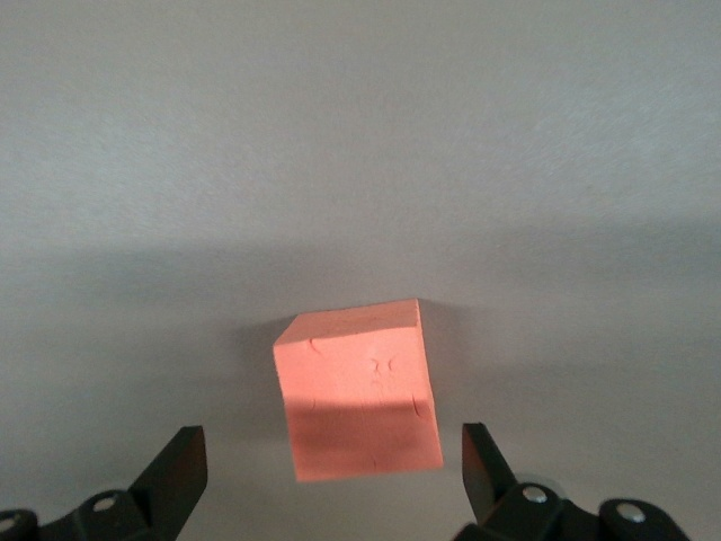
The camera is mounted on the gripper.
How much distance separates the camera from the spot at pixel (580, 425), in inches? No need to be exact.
The spot at pixel (580, 425) sits about 9in away.
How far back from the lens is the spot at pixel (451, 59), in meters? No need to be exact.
Its depth is about 0.20m.
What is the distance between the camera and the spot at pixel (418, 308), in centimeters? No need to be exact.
Depth: 22cm.
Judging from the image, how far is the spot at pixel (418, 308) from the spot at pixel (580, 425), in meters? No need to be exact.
My estimate is 0.11m.
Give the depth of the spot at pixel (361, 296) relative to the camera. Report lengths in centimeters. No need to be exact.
Depth: 22cm.
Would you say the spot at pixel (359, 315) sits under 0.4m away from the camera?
yes
